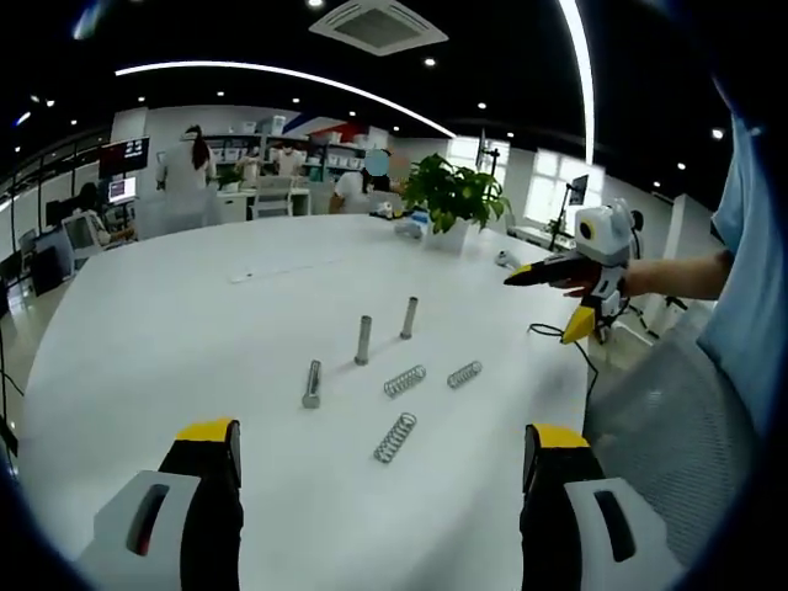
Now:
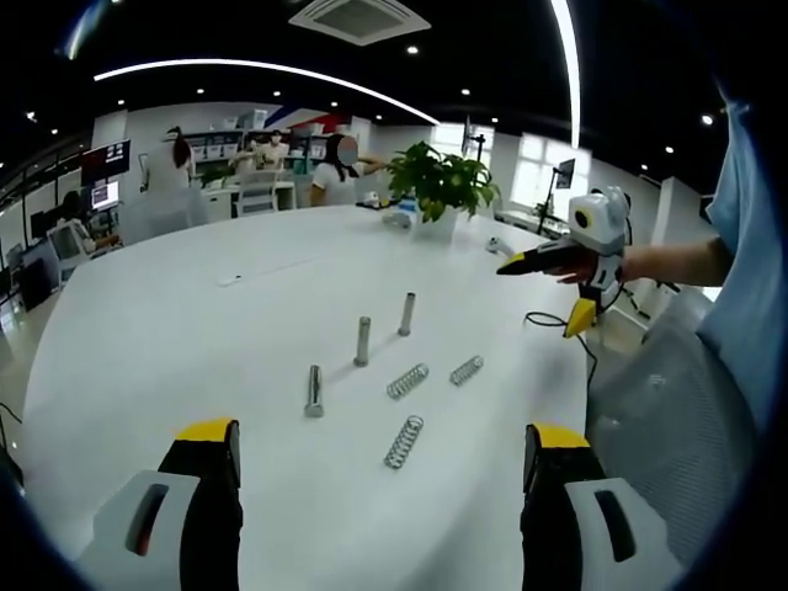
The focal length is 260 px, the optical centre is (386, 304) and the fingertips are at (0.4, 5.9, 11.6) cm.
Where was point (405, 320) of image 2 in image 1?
[407, 324]
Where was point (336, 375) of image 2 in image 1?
[337, 371]
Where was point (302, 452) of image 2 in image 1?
[296, 440]
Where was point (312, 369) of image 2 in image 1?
[312, 364]
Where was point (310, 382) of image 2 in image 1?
[310, 376]
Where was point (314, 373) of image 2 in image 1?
[315, 368]
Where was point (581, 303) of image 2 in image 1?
[581, 311]
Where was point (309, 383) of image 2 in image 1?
[309, 377]
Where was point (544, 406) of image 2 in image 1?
[541, 412]
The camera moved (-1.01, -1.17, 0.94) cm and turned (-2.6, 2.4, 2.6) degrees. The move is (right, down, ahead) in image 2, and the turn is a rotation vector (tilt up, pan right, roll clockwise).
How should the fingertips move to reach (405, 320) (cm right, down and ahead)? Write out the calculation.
Same point in image 1: (407, 324)
Lens distortion: small
Corrected for the turn = (407, 324) rotated by (2.6, -2.4, -2.6) degrees = (397, 311)
Disparity in y = 311 − 320 = -9 px, too small to triangulate
Depth by eye ≈ 33.4 cm
Right of the camera = (x − centre x) × depth ÷ focal length = (405 − 386) × 33.4 ÷ 260 = 2.4 cm
Down from the camera = (y − centre y) × depth ÷ focal length = (320 − 304) × 33.4 ÷ 260 = 2.1 cm
Offset = (right, down, depth) − fingertips = (2.4, 2.1, 33.4) − (0.4, 5.9, 11.6) = (2.0, -3.8, 21.8) cm
Is that point where the fingertips would close? no
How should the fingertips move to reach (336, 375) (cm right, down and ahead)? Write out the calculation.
Same point in image 1: (337, 371)
Lens distortion: small
Corrected for the turn = (337, 371) rotated by (2.6, -2.4, -2.6) degrees = (329, 361)
Disparity in y = 361 − 375 = -14 px
Pixels from centre = 361 − 304 = 57 px
Depth = (focal length × move down − pixels from centre × move ahead) ÷ disparity = (260 × (-1.17) − 57 × 0.94) ÷ (-14) = (-304.2 − 53.58) ÷ (-14) = -357.78 ÷ (-14) = 25.6 cm
Right of the camera ≈ -5.0 cm
Down from the camera ≈ 7.2 cm
Offset = (right, down, depth) − fingertips = (-5.0, 7.2, 25.6) − (0.4, 5.9, 11.6) = (-5.4, 1.3, 14.0) cm
Is that point where the fingertips would close? no
